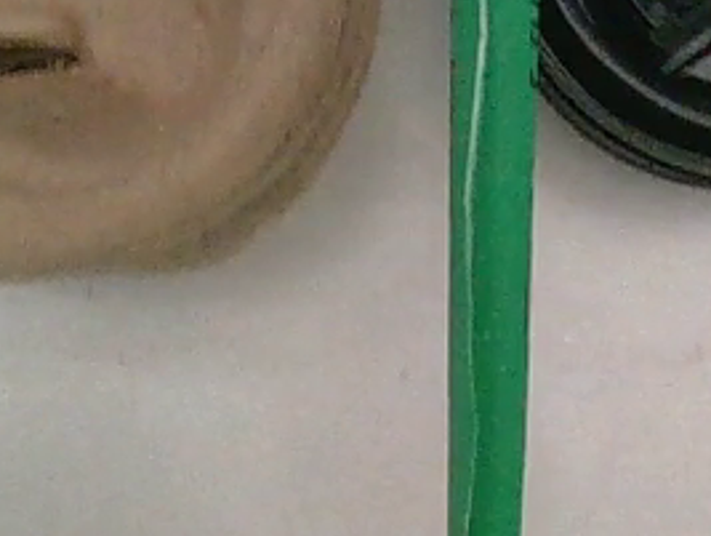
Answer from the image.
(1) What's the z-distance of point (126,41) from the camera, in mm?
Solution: 163 mm, roughly.
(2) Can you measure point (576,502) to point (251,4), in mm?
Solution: Estimated: 115 mm.
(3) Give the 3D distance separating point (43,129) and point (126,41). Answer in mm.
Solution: 29 mm
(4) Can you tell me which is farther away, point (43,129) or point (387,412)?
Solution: Farther: point (387,412)
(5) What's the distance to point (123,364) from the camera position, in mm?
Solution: It's roughly 201 mm from the lens.
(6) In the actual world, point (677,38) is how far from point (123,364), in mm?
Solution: ~114 mm
